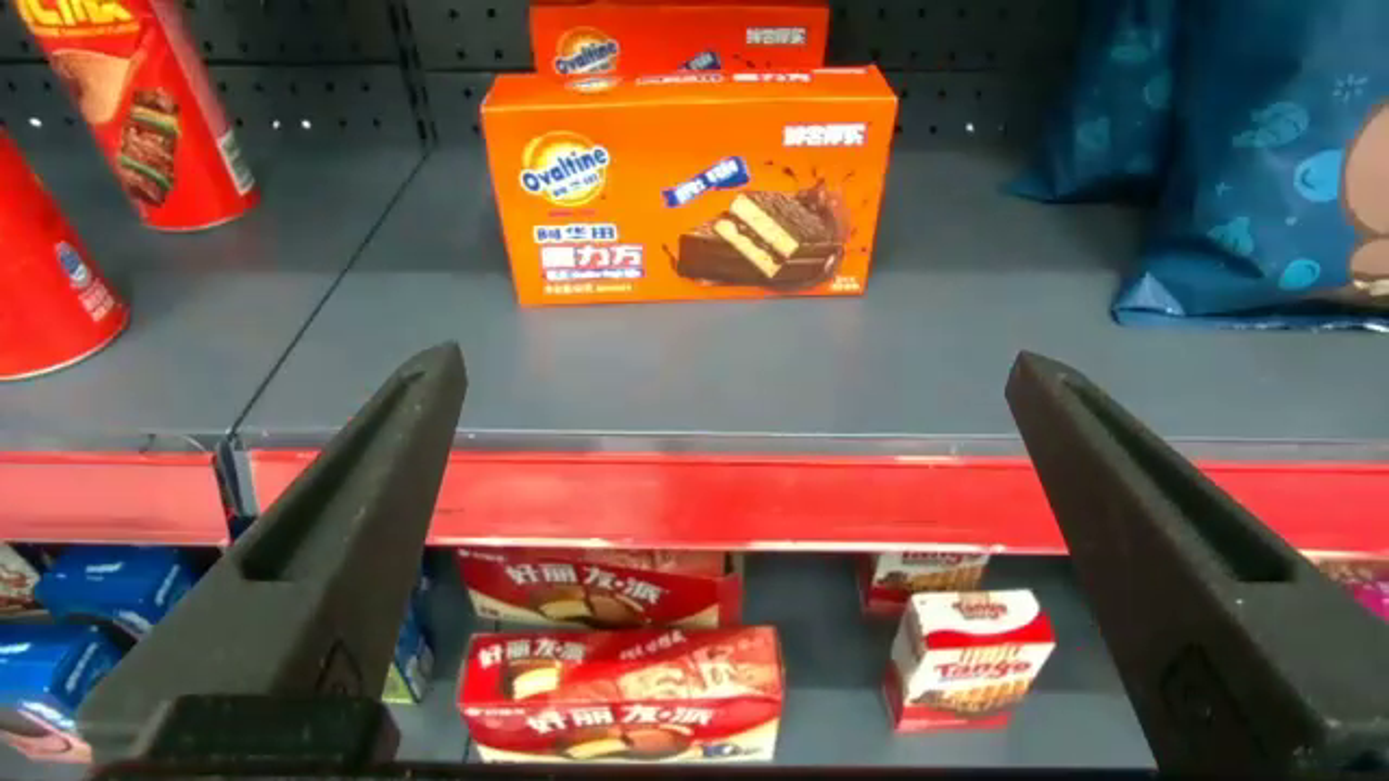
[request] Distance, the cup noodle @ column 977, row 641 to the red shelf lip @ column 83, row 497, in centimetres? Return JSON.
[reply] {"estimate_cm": 54.4}
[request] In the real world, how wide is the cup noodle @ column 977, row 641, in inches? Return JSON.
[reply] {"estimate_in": 4.5}
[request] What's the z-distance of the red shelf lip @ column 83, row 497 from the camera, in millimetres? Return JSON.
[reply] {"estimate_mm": 301}
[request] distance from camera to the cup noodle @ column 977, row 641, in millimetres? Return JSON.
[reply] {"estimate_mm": 534}
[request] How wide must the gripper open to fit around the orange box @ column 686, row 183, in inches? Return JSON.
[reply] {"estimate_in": 4.1}
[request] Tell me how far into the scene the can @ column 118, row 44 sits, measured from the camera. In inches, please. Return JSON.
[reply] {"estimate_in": 14.5}
